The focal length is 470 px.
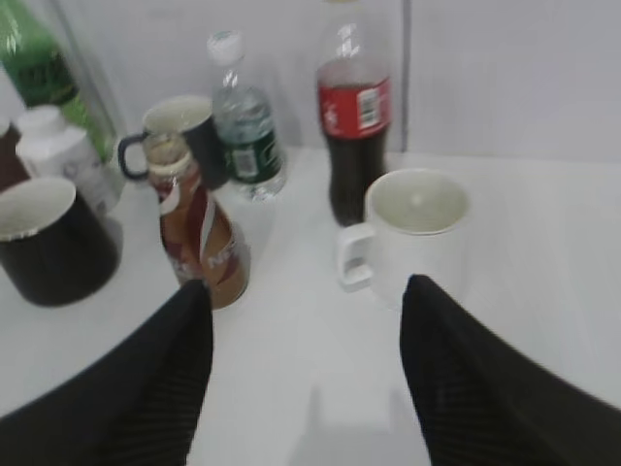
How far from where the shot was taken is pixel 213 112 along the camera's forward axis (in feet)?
1.549

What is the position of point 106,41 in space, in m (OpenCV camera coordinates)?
(-0.241, -0.203, 0.560)

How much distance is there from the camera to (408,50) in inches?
18.40

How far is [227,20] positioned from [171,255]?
27.0 cm

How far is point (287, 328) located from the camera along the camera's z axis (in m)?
0.383

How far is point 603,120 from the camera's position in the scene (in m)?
0.464

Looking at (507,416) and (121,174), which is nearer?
(507,416)

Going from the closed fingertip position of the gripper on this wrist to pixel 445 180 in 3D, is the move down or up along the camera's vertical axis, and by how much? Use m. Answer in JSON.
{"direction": "up", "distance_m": 0.053}

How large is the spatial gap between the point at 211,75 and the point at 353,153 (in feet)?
0.788

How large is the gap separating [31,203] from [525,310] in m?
0.436

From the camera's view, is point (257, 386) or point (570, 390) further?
point (257, 386)

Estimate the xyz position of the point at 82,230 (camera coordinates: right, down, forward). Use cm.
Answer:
(-19.7, 1.3, 41.2)

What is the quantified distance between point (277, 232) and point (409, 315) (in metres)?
0.364

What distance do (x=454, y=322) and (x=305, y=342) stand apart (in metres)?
0.290

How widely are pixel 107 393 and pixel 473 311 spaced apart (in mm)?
347

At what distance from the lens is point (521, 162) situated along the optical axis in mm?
511

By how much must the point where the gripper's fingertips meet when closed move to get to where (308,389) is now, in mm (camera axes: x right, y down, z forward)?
(-2, 100, 221)

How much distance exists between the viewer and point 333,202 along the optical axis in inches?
18.01

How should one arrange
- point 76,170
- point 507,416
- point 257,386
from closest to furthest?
point 507,416, point 257,386, point 76,170

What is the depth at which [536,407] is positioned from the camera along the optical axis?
6.7 centimetres

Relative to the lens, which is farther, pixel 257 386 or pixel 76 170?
pixel 76 170

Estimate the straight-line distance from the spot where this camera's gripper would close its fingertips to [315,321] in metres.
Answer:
0.271

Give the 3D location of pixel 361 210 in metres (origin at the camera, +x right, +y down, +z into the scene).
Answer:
(0.045, -0.005, 0.441)

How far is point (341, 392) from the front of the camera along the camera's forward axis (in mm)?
338

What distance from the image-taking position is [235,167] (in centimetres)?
48.7

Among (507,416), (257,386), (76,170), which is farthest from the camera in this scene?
(76,170)

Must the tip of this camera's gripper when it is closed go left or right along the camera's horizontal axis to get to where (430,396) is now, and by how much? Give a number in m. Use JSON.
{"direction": "right", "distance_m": 0.026}
